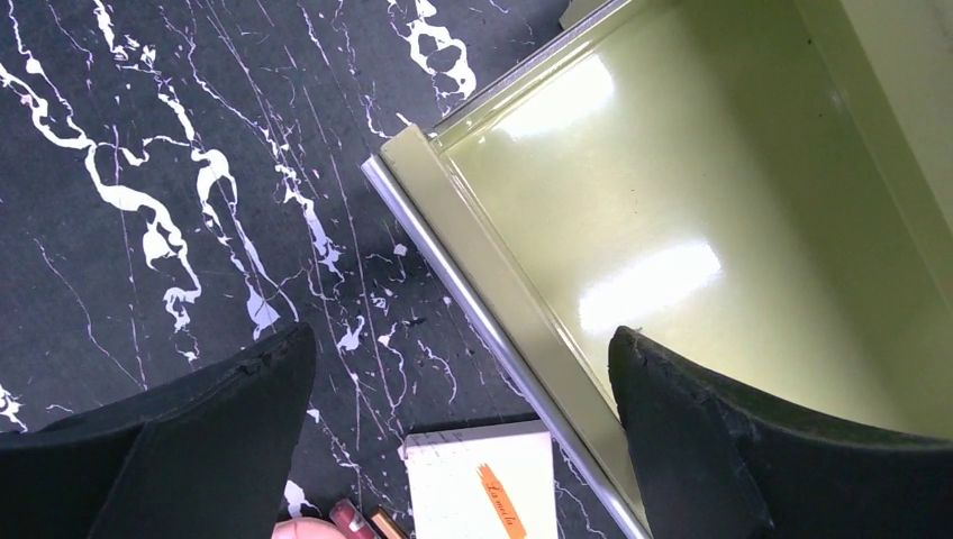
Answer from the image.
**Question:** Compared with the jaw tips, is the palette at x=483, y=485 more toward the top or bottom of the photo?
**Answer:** Bottom.

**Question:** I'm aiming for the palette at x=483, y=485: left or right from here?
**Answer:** Right.

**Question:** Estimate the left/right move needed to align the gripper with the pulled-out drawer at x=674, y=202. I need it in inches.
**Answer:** 3.6 in right.

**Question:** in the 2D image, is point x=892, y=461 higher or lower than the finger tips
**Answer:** Lower.

